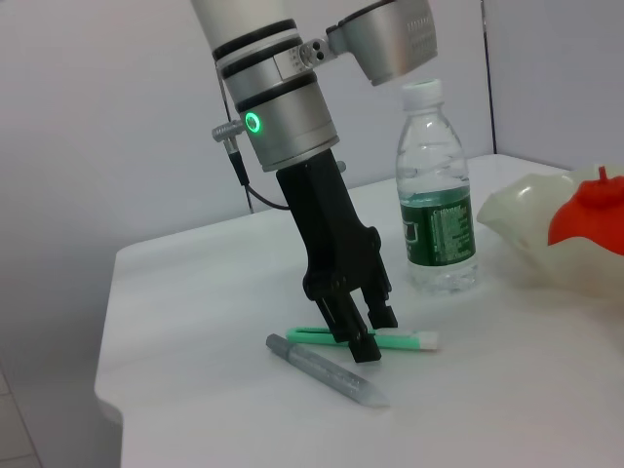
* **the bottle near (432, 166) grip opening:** 5.8 cm
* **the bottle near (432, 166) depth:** 47.6 cm
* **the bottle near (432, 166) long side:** 17.8 cm
